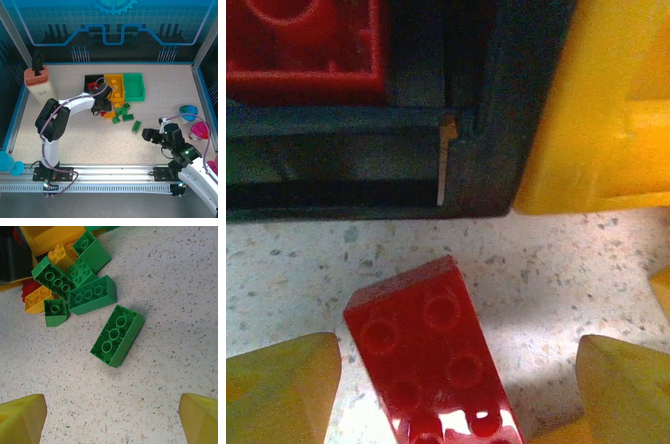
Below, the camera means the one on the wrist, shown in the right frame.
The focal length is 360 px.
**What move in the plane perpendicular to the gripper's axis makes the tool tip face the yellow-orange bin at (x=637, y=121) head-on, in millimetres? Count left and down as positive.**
(-31, -60)

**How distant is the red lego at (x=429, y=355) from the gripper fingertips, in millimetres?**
9

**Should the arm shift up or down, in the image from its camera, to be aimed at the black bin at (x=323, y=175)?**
up

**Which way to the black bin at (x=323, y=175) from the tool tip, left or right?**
left

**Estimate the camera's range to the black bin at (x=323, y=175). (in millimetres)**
68

